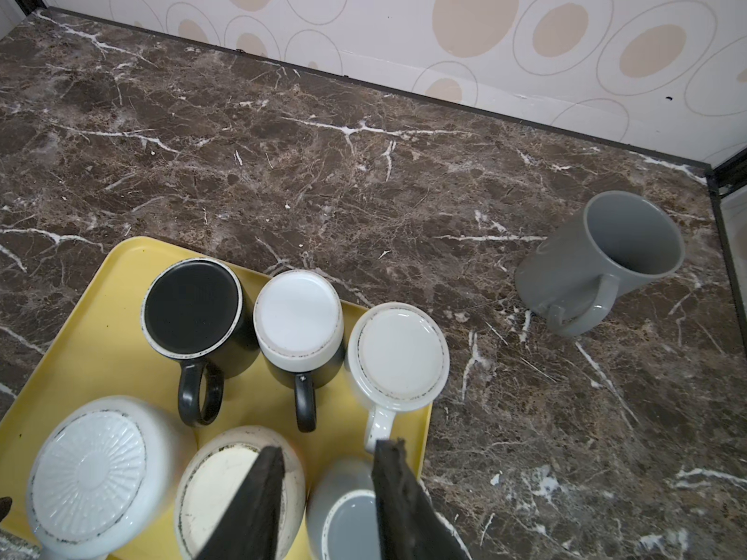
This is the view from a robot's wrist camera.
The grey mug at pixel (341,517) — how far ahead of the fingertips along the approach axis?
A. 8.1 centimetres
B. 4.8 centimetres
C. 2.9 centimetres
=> B.
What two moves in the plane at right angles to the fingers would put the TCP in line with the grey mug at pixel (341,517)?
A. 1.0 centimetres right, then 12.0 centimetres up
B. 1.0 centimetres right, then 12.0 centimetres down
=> B.
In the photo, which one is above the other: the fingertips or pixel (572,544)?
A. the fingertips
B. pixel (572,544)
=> A.
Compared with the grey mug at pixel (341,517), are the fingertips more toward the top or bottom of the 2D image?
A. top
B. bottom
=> A.
